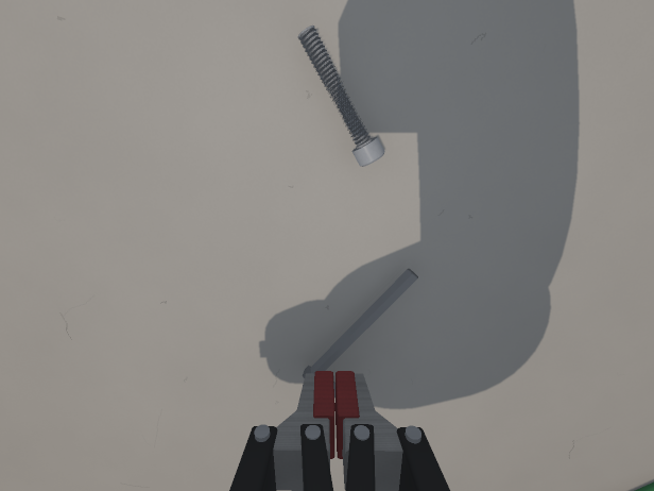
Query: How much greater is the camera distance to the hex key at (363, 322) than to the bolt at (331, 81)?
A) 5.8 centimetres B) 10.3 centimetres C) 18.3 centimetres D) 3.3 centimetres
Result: D
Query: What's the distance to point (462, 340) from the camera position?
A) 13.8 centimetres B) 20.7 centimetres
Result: A
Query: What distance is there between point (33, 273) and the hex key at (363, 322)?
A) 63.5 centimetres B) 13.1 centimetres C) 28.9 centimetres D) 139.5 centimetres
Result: B
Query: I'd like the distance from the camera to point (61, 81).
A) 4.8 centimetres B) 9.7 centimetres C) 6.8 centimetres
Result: B
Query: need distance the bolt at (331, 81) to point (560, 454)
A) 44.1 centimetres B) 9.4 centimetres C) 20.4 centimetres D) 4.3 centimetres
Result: C
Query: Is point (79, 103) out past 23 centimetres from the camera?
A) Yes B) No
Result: B
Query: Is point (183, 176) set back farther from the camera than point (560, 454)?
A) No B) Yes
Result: A
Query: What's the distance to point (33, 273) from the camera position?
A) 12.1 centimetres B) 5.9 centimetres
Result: A
